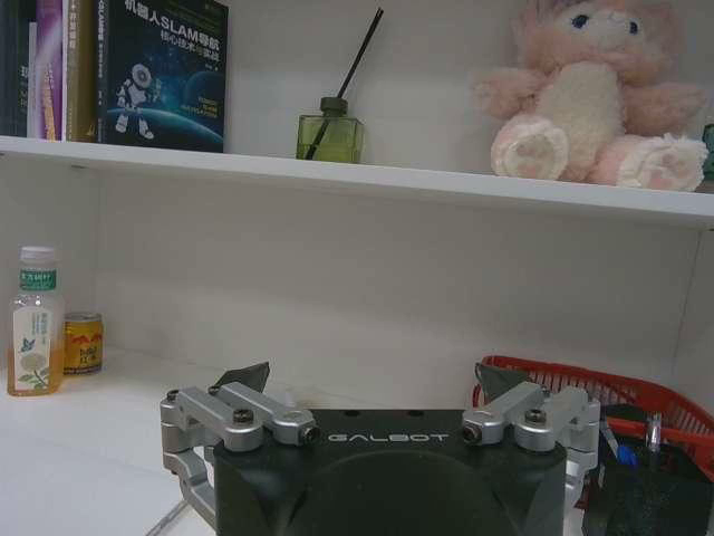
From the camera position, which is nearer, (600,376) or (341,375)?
(600,376)

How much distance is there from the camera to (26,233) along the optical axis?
0.68m

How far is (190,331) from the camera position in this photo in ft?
2.57

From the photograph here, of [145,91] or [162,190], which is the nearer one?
[145,91]

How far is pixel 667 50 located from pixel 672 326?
35.3 cm

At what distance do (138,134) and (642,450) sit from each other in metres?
0.70

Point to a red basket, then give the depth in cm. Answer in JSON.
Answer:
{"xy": [625, 388], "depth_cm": 60.1}

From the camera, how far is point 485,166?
629mm

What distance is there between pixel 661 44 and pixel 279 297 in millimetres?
619

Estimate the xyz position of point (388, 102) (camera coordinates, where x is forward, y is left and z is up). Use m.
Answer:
(0.658, -0.056, 0.255)

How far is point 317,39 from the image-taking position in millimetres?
673

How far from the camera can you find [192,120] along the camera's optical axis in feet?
2.18

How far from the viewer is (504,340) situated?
2.125 feet

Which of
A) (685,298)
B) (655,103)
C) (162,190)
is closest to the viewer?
(655,103)

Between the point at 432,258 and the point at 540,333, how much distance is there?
0.626 ft

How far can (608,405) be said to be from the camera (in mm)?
589

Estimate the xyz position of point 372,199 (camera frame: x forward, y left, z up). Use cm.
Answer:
(67.8, -3.1, 11.1)

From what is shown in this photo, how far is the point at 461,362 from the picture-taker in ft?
2.19
